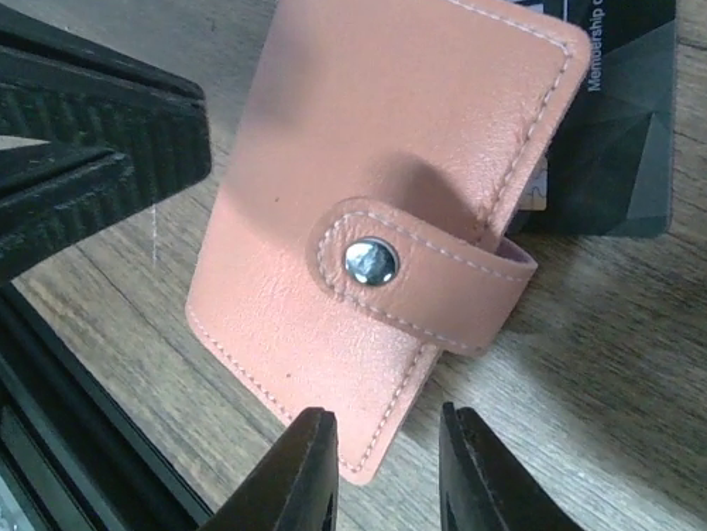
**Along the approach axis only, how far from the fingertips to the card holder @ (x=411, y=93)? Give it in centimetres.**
3.7 cm forward.

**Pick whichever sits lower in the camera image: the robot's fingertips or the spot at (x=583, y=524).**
The spot at (x=583, y=524).

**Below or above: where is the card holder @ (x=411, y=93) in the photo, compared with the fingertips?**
Above.

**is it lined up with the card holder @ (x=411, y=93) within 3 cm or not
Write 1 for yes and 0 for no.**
0

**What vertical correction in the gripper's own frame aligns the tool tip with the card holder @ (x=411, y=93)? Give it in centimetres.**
5.2 cm up.

